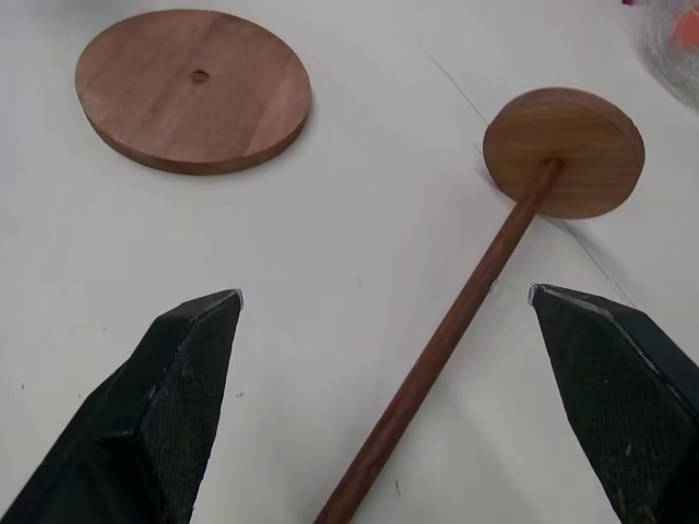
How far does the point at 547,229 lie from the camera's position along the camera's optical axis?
0.28 m

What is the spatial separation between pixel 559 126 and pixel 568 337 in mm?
180

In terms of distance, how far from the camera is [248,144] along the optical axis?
25.0 centimetres

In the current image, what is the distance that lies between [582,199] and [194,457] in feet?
0.84

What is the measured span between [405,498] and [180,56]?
27.7cm

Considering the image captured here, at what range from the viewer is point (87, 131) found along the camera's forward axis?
0.24 meters

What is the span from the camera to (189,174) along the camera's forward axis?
242mm

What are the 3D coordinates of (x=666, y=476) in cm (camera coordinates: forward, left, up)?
(6.0, -4.6, -3.0)

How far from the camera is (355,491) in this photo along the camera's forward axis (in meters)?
0.14

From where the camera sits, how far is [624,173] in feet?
0.75

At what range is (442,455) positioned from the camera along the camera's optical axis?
0.588 feet

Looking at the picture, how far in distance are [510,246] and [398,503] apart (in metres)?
0.13

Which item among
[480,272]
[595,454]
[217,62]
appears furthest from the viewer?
[217,62]

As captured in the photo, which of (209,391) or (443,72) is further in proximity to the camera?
(443,72)

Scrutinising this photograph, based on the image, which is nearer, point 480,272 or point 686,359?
point 686,359

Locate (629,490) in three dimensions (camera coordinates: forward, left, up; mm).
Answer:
(68, -46, -37)

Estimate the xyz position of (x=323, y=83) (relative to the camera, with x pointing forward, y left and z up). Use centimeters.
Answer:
(30.2, 1.4, 12.6)

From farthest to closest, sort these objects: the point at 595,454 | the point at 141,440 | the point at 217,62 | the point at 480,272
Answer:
1. the point at 217,62
2. the point at 480,272
3. the point at 595,454
4. the point at 141,440

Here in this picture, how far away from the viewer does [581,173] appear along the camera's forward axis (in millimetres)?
242

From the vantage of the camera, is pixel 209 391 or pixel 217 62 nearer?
pixel 209 391

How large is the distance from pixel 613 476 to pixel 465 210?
0.22 meters

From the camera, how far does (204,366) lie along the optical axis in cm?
7.9

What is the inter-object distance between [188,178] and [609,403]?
227 millimetres
